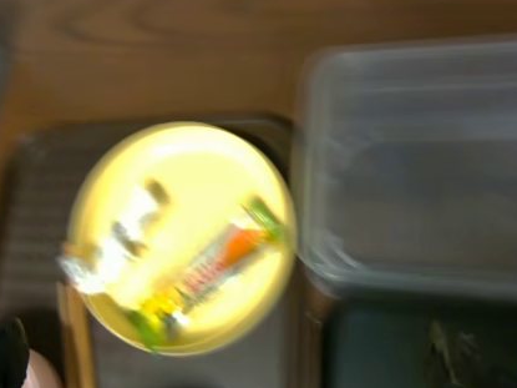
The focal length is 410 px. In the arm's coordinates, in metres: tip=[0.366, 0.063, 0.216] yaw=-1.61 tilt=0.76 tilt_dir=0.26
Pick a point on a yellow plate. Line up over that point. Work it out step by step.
Yellow plate: pixel (212, 170)
Where the gripper would land: (301, 336)
Gap right in the picture ~ -0.068 m
Gap up in the picture ~ 0.134 m
Picture right, in the arm's axes = (cos(yaw), sin(yaw)) = (cos(-1.61), sin(-1.61)) = (-0.039, -0.999)
Picture up, in the arm's axes = (-sin(yaw), cos(yaw)) = (0.999, -0.039)
Move = gap right * picture right + gap up * picture up = -0.068 * (-0.039, -0.999) + 0.134 * (0.999, -0.039) = (0.137, 0.063) m
Target = tip + move = (0.366, 0.063) + (0.137, 0.063) = (0.503, 0.126) m
Distance to move = sqrt(0.137**2 + 0.063**2) = 0.151 m
Lined up before the move (within 0.02 m)? 0.151 >= 0.02, so no
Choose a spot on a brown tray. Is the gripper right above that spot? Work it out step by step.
Brown tray: pixel (247, 372)
Where the gripper would land: (301, 336)
Gap right in the picture ~ -0.042 m
Gap up in the picture ~ -0.027 m
Picture right, in the arm's axes = (cos(yaw), sin(yaw)) = (cos(-1.61), sin(-1.61)) = (-0.039, -0.999)
Picture up, in the arm's axes = (-sin(yaw), cos(yaw)) = (0.999, -0.039)
Move = gap right * picture right + gap up * picture up = -0.042 * (-0.039, -0.999) + (-0.027) * (0.999, -0.039) = (-0.025, 0.043) m
Target = tip + move = (0.366, 0.063) + (-0.025, 0.043) = (0.341, 0.106) m
Distance to move = sqrt((-0.025)**2 + 0.043**2) = 0.050 m
Lined up (within 0.02 m)? 0.050 >= 0.02, so no
